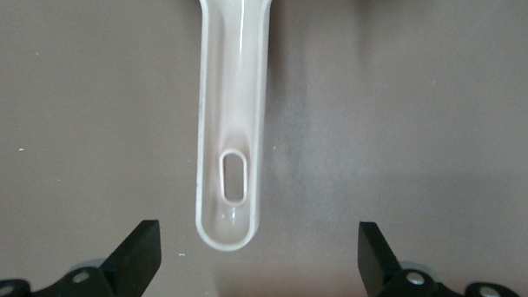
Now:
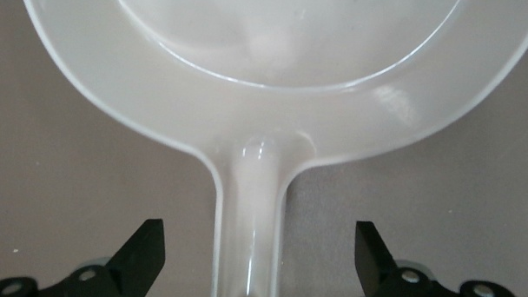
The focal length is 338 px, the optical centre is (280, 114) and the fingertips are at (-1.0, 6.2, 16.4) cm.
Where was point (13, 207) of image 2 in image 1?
[16, 104]
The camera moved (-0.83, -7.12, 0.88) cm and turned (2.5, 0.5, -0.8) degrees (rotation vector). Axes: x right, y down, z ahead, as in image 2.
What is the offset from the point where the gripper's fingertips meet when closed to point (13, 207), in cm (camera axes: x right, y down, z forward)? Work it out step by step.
In image 1: (16, 104)
Lens distortion: small
Corrected for the turn = (16, 104) rotated by (-2.5, -0.5, 0.8) degrees = (11, 115)
Parallax in y = 115 − 207 = -92 px
Pixels from centre = 115 − 114 = 1 px
Depth = (focal length × move down − pixels from centre × move ahead) / parallax = (338 × (-7.12) − 1 × 0.88) / (-92) = (-2406.56 − 0.88) / (-92) = -2407.44 / (-92) = 26.2 cm
Right of the camera ≈ -21.0 cm
Down from the camera ≈ 7.3 cm
From the fingertips = (right, down, depth) − fingertips = (-21.0, 7.3, 26.2) − (-1.0, 6.2, 16.4) = (-20.0, 1.1, 9.8) cm
Would the fingertips close on that exact spot? no
